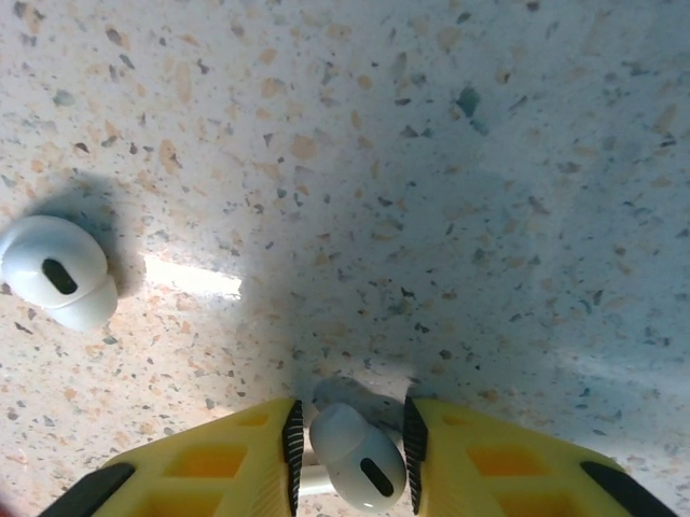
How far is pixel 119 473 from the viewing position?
61 millimetres

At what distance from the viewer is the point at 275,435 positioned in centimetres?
7.2

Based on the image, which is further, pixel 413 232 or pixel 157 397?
pixel 157 397

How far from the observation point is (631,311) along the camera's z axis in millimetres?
76

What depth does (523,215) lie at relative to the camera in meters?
0.07

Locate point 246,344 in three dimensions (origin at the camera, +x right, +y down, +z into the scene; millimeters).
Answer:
(-21, 17, 89)

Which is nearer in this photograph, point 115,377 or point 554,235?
point 554,235

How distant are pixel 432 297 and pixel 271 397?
43mm

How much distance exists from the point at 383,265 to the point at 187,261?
3.8 cm

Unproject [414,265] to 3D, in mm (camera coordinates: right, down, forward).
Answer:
(12, 0, 77)

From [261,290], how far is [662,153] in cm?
7.1

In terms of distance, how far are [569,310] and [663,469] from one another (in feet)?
0.15

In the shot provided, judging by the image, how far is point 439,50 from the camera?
0.204 feet

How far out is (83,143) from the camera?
0.245 ft

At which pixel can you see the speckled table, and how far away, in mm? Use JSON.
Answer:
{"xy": [431, 162], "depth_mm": 69}

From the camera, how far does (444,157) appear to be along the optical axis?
6.8cm

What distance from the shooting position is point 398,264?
3.04 inches
